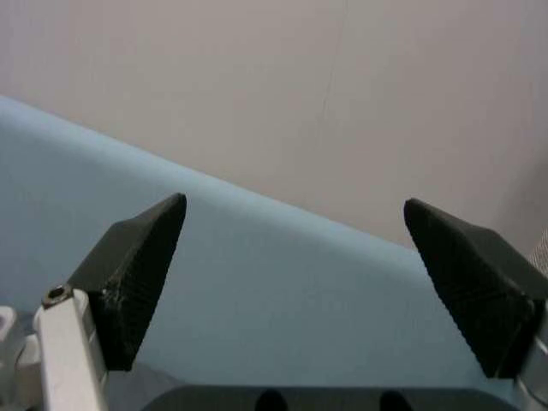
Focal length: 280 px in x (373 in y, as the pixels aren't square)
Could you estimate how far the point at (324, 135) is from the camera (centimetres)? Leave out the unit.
80.3
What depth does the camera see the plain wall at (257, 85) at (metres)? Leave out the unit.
0.792
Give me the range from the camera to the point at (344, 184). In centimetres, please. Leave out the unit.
81.8
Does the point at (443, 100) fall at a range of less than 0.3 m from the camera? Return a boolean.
False
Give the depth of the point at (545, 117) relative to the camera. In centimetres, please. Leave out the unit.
76.0
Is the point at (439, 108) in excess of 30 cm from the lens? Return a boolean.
True
